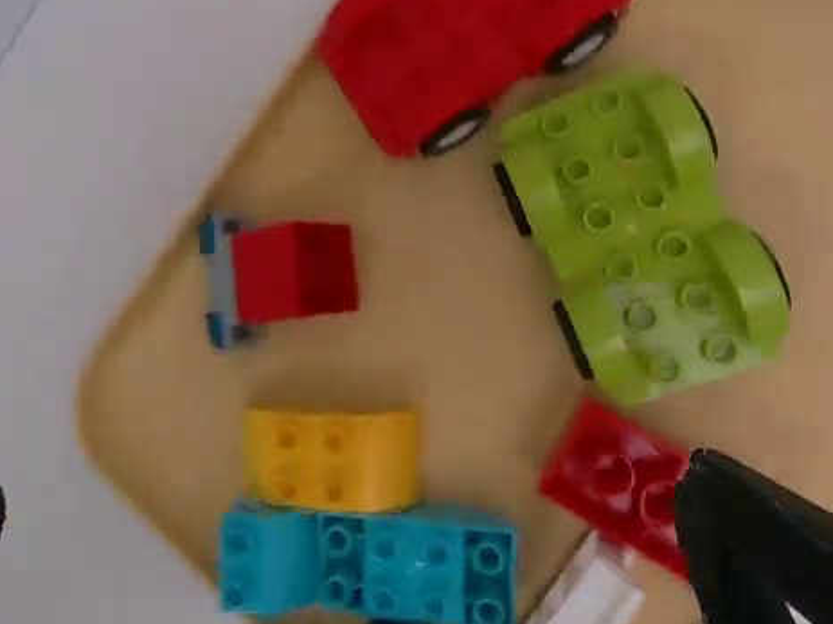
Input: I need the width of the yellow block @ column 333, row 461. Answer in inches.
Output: 1.3 in
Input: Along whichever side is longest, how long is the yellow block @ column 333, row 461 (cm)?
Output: 6.3 cm
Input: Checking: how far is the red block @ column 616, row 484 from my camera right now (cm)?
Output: 20.9 cm
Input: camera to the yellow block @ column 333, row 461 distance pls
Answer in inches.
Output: 9.4 in
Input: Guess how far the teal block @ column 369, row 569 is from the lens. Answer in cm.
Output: 23.4 cm
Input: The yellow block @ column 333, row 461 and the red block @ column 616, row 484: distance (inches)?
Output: 3.5 in
